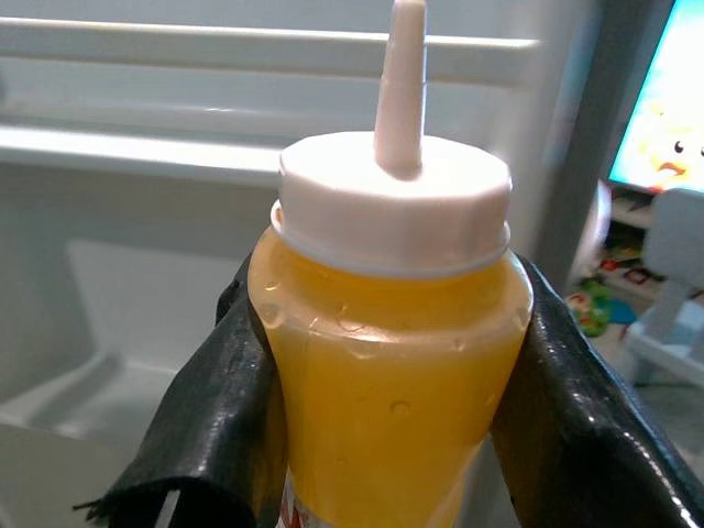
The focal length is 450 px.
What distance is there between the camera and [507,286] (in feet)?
0.221

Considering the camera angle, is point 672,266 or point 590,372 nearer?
point 590,372

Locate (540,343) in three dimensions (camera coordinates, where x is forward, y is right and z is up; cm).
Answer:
(6.5, 2.8, -1.2)

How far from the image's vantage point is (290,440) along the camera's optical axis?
7.3 cm

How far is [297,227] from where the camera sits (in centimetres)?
6.2

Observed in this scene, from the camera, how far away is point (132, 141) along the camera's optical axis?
21.3 centimetres

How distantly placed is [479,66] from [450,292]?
11.0 cm

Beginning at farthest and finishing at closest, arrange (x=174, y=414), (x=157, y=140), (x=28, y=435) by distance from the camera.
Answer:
(x=28, y=435), (x=157, y=140), (x=174, y=414)

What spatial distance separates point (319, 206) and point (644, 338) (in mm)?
1173

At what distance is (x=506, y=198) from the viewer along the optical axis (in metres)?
0.063

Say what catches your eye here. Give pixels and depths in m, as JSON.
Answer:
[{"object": "yellow squeeze bottle", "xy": [391, 363], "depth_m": 0.058}]

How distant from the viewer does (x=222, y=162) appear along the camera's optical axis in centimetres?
19.8

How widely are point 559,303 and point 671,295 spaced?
1.088 m

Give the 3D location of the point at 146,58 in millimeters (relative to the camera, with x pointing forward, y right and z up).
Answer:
(176, -82, 80)

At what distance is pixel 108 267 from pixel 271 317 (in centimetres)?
28.4

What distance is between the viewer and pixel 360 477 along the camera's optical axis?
2.85 inches

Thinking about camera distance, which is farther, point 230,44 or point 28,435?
point 28,435

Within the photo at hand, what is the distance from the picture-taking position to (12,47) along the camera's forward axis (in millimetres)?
183
